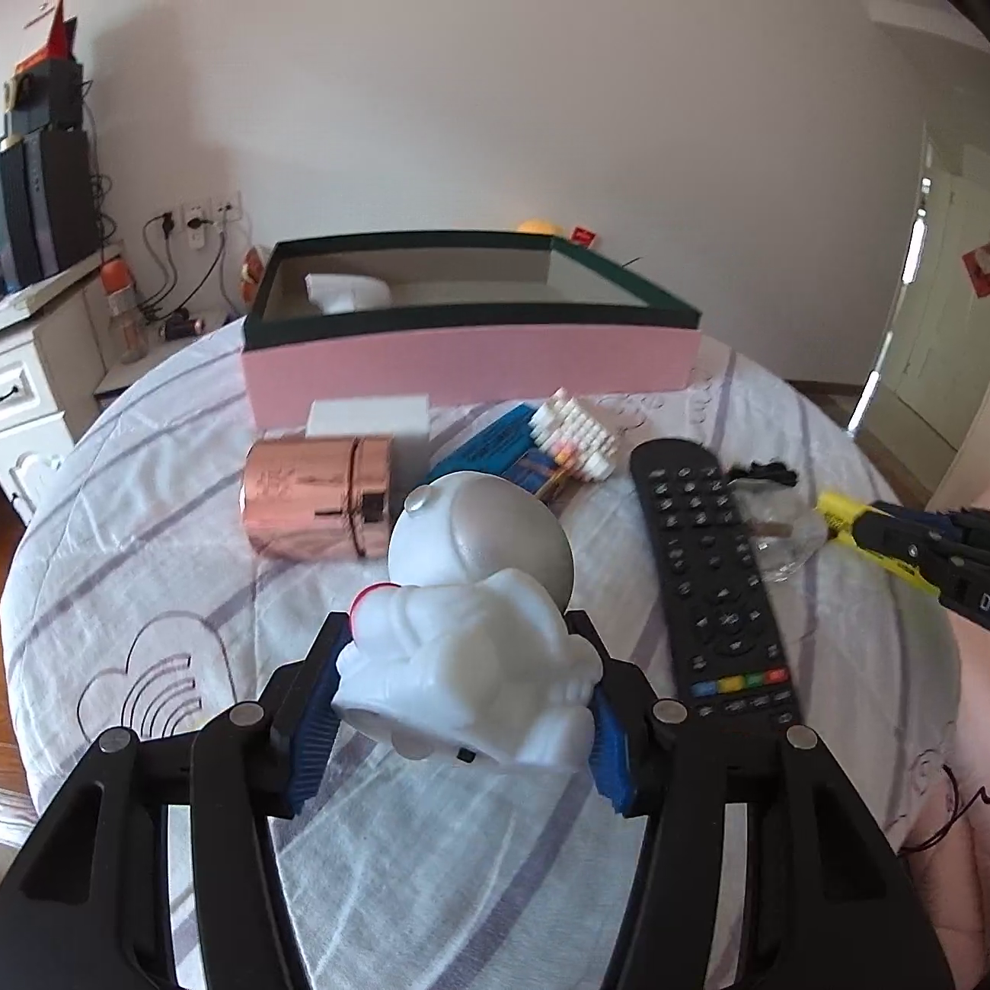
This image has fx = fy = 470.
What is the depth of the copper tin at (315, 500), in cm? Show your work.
Real span ≈ 4.2 cm
Endpoints: (315, 437), (316, 559)
Span in the image = sqrt((316 - 315)^2 + (559 - 437)^2) = 122 px
Distance from the camera = focal length * real span / span in the image = 470 * 4.2 / 122 = 16.2 cm
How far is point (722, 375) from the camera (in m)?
0.316
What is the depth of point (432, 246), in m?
0.400
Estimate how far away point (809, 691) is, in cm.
12.5
